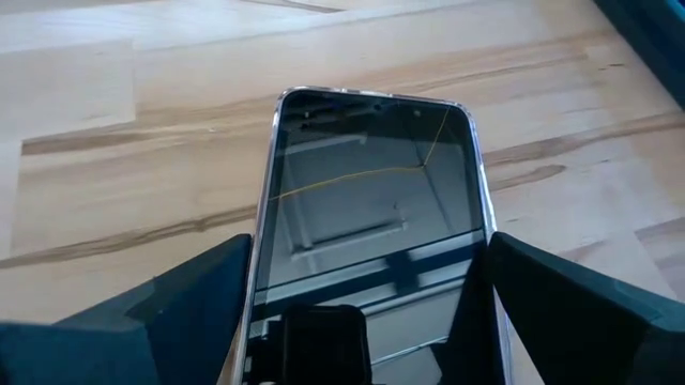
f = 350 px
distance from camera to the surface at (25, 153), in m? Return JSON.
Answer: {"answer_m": 0.120}
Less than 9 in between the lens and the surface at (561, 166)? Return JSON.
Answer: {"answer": true}
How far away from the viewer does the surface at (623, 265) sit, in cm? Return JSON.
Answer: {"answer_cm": 12.1}
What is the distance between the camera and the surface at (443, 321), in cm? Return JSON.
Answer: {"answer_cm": 10.8}
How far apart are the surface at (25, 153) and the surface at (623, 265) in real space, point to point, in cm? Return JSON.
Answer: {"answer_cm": 21.5}
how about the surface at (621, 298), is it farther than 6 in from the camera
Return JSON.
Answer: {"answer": false}
